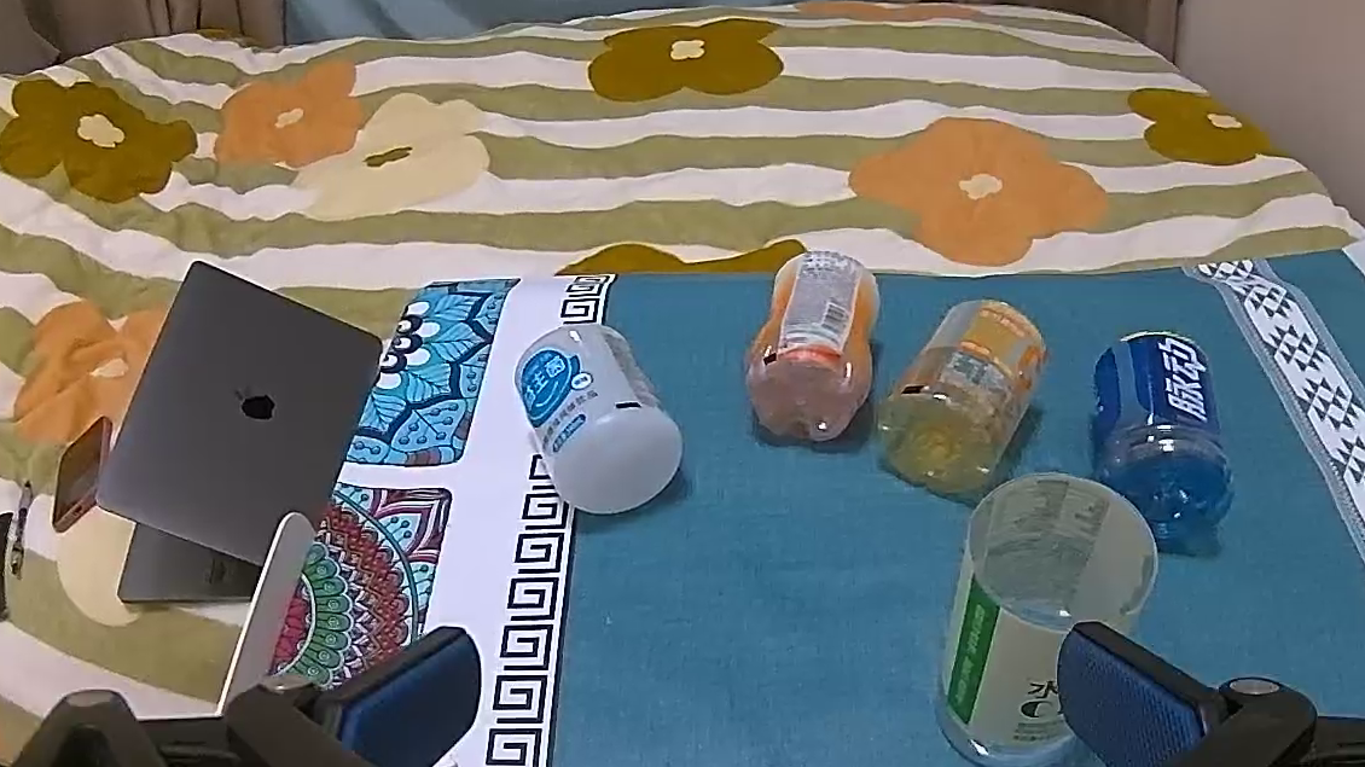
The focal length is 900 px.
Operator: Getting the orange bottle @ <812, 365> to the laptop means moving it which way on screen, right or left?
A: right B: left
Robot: B
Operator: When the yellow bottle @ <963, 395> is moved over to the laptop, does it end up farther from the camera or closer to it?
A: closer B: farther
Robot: B
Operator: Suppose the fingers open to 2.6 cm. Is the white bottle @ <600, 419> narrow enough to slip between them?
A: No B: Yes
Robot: A
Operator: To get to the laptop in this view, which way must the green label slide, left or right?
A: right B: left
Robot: B
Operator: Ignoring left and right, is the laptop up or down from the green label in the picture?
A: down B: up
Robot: B
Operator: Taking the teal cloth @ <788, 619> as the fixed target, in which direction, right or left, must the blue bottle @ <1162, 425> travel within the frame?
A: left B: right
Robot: A
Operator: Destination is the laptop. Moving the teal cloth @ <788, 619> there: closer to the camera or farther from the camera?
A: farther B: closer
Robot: A
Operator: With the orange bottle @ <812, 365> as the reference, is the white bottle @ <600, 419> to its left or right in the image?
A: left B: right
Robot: A
